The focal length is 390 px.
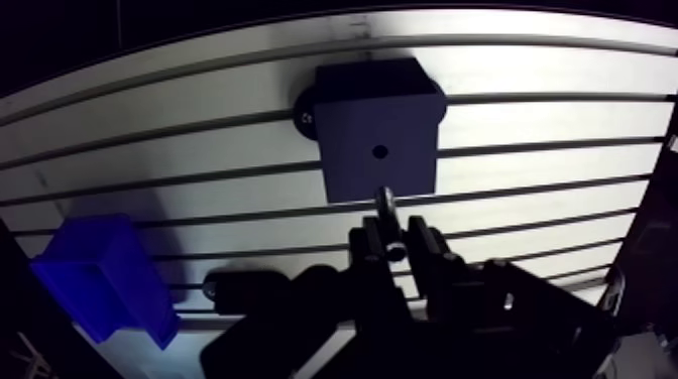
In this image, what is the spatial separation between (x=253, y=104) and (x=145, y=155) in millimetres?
115

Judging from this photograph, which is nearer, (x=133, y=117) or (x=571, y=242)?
(x=133, y=117)

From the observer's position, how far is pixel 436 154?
0.238m

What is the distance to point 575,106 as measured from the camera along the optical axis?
11.20 inches

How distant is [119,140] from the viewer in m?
0.318

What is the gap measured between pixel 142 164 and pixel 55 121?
10.0cm

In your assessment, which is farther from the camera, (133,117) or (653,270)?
(653,270)

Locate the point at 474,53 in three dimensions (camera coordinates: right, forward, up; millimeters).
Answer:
(113, 263, 105)

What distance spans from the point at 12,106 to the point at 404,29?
366mm

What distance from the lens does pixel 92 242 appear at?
0.326 meters

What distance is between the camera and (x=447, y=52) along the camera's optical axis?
10.39 inches

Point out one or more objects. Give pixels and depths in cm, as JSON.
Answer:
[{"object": "dark grey square block", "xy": [409, 126], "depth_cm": 22.7}]

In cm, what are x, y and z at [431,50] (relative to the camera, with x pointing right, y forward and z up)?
(7.9, 26.4, 10.5)

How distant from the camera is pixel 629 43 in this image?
0.249 meters

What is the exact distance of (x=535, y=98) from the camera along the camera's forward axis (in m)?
0.287

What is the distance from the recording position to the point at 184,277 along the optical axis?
0.422 metres

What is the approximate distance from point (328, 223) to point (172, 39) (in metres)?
0.215

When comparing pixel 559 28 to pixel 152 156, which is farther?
pixel 152 156
